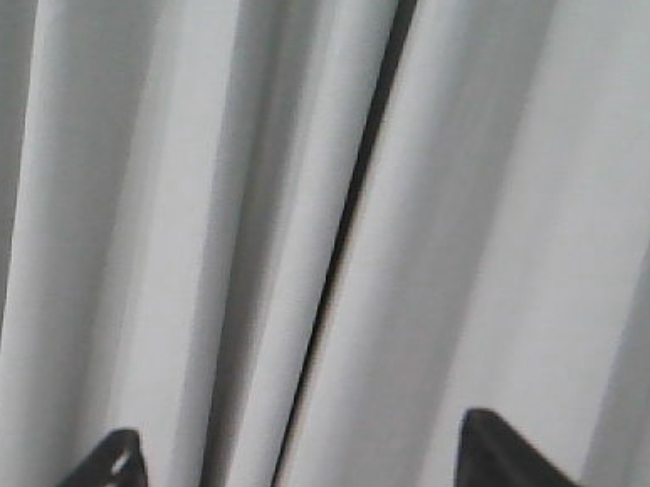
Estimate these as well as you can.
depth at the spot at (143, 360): 67 cm.
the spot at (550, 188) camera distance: 63 cm.
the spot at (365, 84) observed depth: 60 cm.
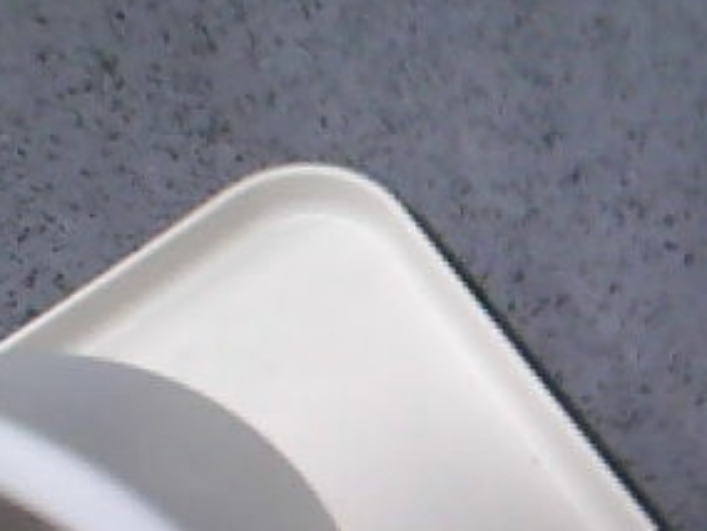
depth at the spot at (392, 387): 31 cm.
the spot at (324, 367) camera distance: 31 cm.
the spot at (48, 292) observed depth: 34 cm.
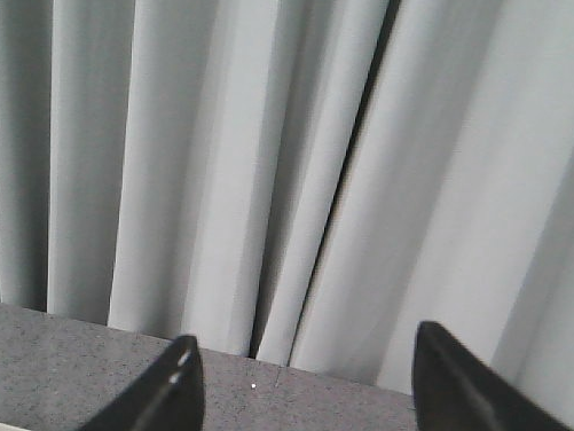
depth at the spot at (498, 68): 58 cm.
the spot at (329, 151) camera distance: 61 cm.
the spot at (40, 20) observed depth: 66 cm.
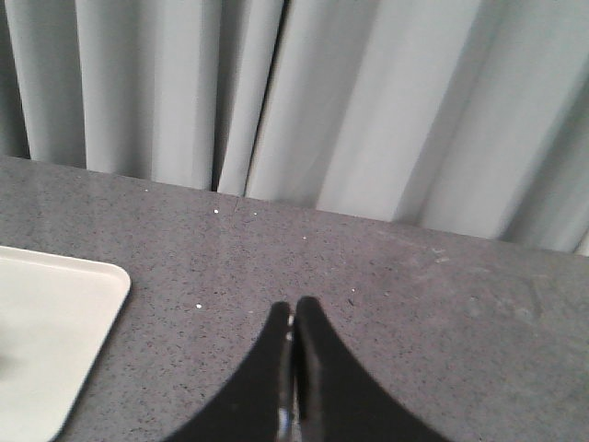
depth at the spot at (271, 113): 62 cm.
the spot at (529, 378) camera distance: 50 cm.
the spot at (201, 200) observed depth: 67 cm.
